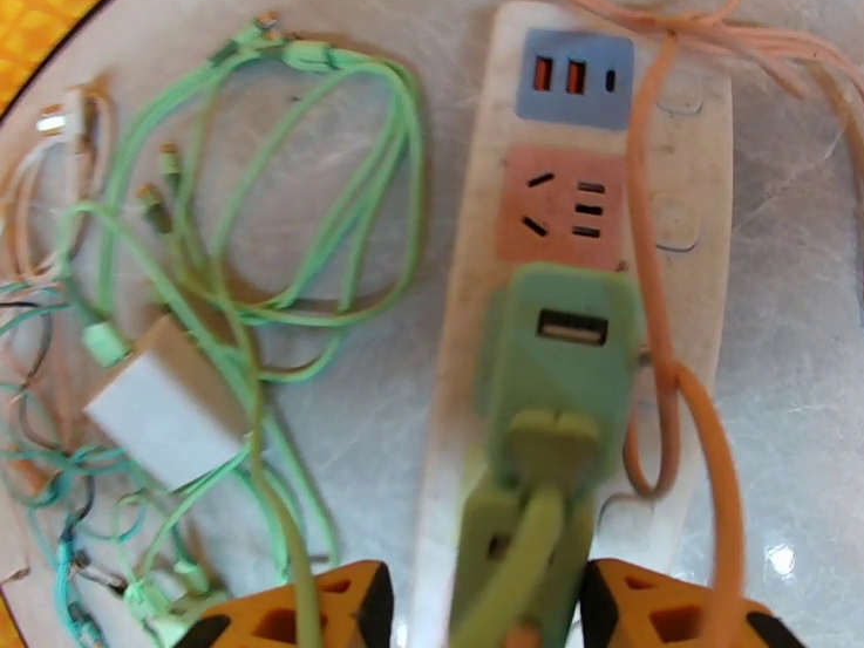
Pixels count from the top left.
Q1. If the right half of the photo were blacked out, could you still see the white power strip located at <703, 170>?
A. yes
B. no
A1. B

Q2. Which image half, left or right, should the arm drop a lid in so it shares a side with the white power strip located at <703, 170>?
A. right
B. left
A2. A

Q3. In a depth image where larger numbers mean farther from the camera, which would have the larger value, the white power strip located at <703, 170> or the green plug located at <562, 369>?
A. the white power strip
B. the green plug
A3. A

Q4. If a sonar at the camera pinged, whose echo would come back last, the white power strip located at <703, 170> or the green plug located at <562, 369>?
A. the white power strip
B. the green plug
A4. A

